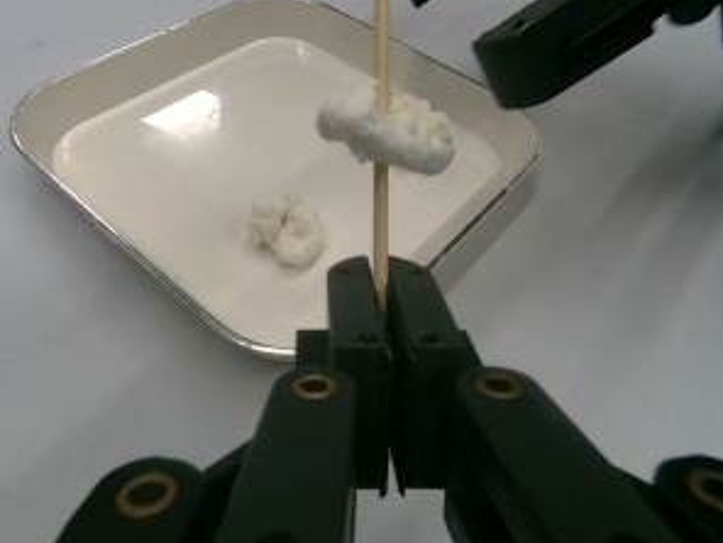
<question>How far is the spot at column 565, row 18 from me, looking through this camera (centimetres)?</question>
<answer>12.8 centimetres</answer>
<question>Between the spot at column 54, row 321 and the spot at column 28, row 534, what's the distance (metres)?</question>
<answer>0.058 metres</answer>
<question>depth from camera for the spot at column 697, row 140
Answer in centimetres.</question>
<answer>25.1 centimetres</answer>
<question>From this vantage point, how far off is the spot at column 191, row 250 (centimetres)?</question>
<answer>16.8 centimetres</answer>
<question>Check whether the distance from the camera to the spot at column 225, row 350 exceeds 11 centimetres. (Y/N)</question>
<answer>Y</answer>
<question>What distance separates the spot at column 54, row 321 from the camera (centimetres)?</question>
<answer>14.8 centimetres</answer>
